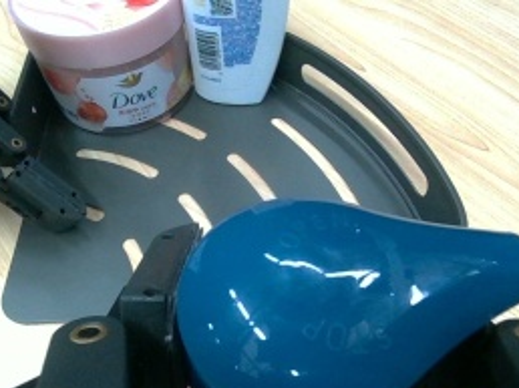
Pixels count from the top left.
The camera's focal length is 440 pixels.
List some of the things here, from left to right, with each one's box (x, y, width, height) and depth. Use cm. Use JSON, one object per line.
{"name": "dark gray plastic tray", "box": [2, 36, 465, 288], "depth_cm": 27.1}
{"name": "pink Dove jar", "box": [8, 0, 185, 133], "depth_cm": 23.0}
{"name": "white blue bottle", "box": [183, 0, 107, 105], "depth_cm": 24.5}

